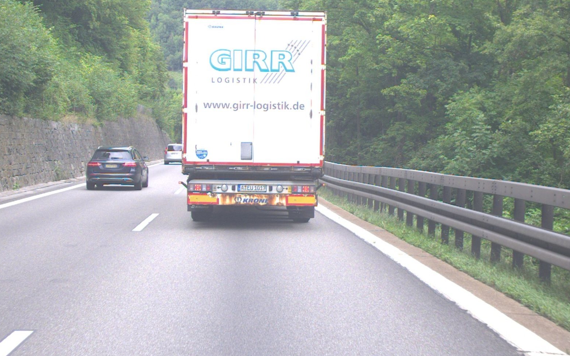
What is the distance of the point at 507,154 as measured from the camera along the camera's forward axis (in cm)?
4711

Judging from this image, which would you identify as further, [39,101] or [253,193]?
[39,101]

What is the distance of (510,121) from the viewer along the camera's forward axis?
48.2m

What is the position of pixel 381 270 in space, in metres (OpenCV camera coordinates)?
(1.22, 1.16, 15.83)

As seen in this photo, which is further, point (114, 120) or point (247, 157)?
point (114, 120)

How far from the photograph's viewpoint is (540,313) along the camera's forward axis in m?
12.0

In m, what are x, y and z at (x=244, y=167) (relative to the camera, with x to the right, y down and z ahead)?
(-0.71, -0.18, 21.73)

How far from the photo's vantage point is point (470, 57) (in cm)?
5359

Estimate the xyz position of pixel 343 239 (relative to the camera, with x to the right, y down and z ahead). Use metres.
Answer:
(1.00, 1.04, 21.47)

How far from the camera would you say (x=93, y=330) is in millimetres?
10447

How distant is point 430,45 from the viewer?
5425 centimetres

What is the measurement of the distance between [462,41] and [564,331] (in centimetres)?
4404

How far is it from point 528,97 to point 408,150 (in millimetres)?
16816

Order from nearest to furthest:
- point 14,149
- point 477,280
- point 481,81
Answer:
1. point 477,280
2. point 14,149
3. point 481,81

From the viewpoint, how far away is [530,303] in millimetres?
12637

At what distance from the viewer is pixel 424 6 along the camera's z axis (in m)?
58.8

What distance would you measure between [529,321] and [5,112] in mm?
29385

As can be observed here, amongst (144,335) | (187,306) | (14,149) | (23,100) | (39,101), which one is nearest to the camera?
(144,335)

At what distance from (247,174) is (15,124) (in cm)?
1989

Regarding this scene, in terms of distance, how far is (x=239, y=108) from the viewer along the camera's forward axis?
2165cm

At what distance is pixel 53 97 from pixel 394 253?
3317 centimetres

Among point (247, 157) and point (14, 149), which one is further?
point (14, 149)

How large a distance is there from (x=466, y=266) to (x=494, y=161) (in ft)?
98.3
